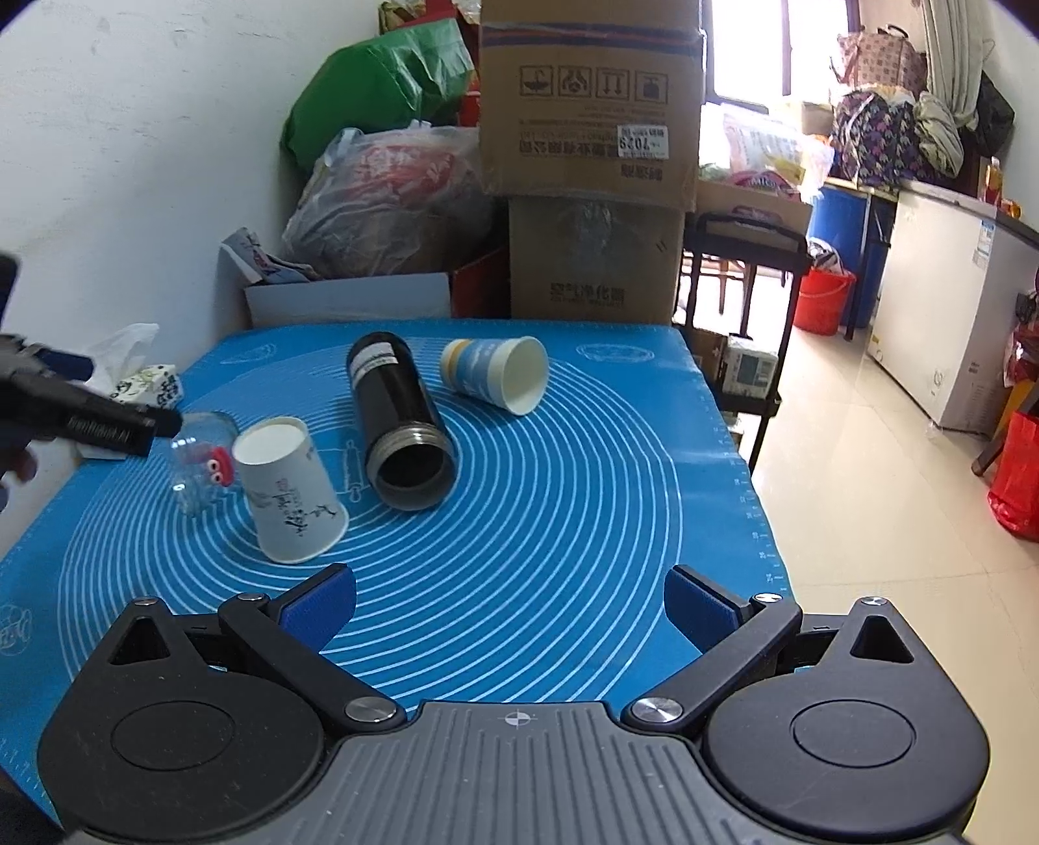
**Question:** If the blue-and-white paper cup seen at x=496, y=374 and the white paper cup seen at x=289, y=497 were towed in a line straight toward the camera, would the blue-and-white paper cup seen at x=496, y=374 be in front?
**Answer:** no

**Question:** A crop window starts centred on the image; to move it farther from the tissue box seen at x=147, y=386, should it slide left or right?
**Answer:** right

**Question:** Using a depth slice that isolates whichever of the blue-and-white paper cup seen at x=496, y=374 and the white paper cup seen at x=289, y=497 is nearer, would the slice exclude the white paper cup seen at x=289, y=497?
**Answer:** no

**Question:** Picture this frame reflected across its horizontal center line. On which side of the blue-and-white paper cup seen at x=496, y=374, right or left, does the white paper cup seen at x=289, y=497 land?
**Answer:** left

